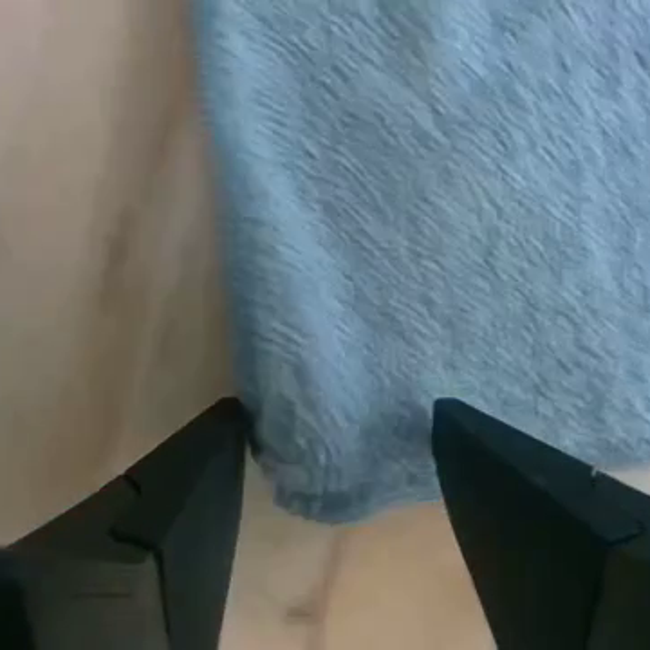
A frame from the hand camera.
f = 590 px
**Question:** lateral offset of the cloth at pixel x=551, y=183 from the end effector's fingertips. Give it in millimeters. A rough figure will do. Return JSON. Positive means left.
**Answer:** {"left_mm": -41}

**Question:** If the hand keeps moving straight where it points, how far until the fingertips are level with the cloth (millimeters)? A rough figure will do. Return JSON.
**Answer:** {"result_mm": 27}

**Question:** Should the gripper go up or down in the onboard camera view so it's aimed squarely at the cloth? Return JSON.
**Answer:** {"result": "up"}

